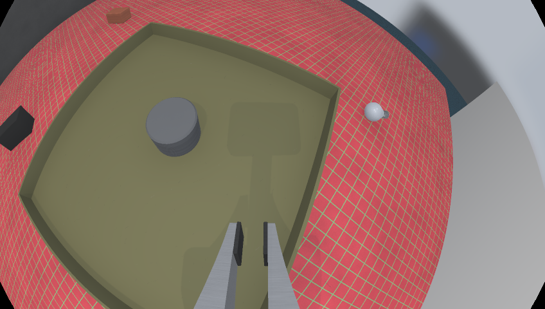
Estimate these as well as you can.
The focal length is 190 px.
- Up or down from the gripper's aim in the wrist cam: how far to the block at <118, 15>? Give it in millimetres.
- Up by 221 millimetres
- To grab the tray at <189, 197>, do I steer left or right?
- Left
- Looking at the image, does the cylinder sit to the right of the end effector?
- No
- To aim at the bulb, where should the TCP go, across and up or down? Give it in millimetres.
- Right by 150 millimetres / up by 30 millimetres
